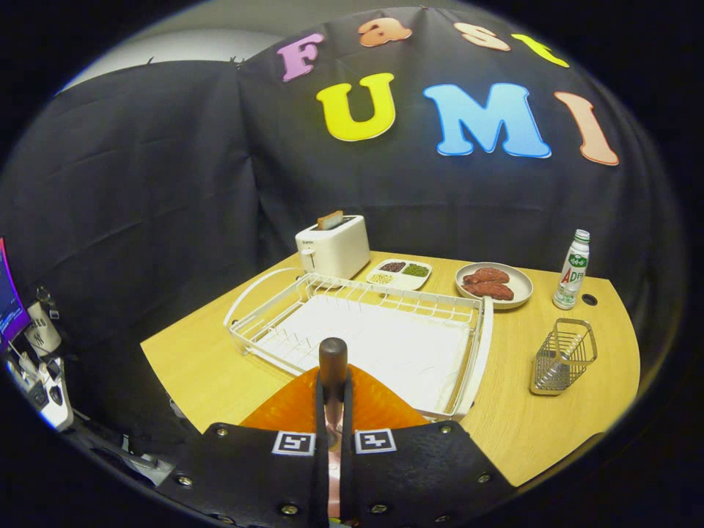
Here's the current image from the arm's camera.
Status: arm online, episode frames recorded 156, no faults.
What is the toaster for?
It is used to brown slices of bread.

What's the distance to the spot at (434, 297) from the camera position? Tell me briefly.
Estimated at 401 mm.

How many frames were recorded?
156 frames

Work out how far the wooden bench @ (211, 366) is from the camera's viewpoint. Answer in a sentence.
The camera is 351 mm from the wooden bench @ (211, 366).

Where along the depth axis is the spot at (426, 214), counting from the camera? Answer in a sentence.
The depth is 731 mm.

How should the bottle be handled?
Grip its body, keep it upright

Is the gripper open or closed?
The gripper is closed or nearly closed.

